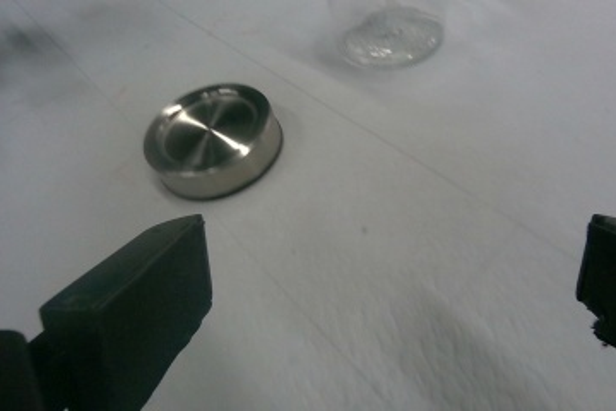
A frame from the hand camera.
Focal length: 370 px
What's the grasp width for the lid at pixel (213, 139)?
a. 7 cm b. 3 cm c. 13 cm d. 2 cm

a

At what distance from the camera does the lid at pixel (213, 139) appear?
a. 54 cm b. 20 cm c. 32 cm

b

